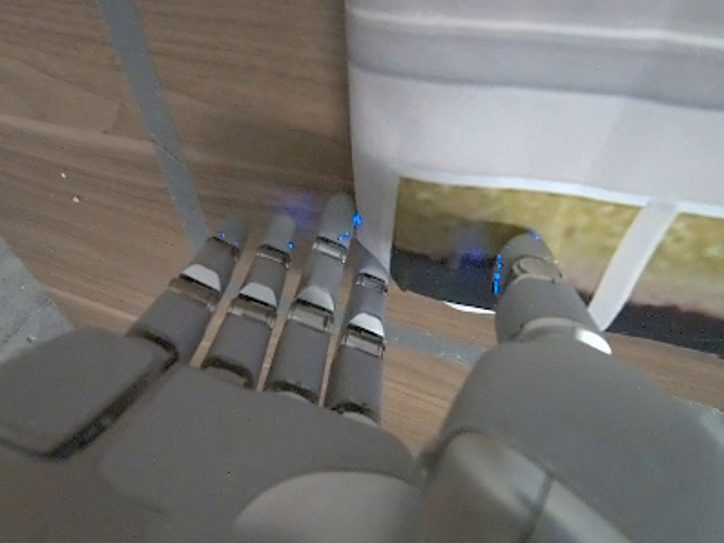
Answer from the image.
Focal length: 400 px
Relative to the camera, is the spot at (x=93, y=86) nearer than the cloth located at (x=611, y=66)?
No
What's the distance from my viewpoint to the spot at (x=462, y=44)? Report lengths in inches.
Approx. 4.7 inches
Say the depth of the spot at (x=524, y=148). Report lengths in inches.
Approx. 5.3 inches
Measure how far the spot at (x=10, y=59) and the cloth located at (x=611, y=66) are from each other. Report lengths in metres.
Approx. 0.263 metres
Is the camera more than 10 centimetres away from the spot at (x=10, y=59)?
Yes
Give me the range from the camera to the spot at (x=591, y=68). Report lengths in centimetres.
Approx. 11.6 centimetres
